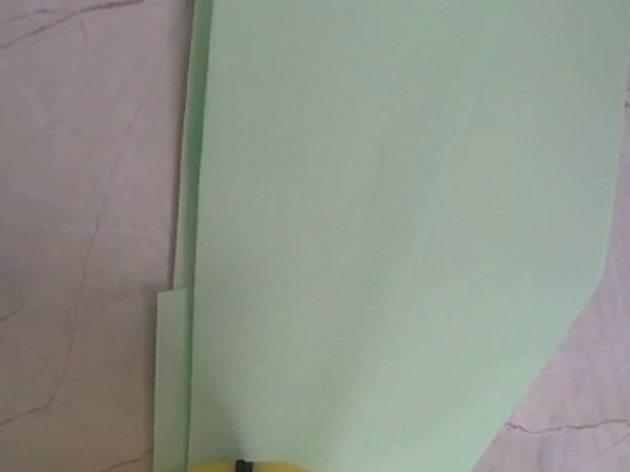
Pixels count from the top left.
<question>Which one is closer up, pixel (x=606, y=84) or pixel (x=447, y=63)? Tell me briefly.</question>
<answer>Pixel (x=447, y=63).</answer>
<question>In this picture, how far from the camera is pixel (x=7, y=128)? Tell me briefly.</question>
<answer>I'd say 6.8 centimeters.</answer>
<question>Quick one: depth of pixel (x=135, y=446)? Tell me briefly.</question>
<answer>Looks like 8.3 centimeters.</answer>
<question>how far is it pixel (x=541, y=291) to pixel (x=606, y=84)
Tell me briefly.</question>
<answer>My estimate is 4.0 centimeters.</answer>
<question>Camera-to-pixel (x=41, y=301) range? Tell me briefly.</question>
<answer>Approximately 7.3 centimeters.</answer>
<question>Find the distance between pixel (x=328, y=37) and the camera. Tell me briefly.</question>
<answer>Approximately 9.2 centimeters.</answer>
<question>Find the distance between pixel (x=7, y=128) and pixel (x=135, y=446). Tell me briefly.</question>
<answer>Approximately 4.1 centimeters.</answer>
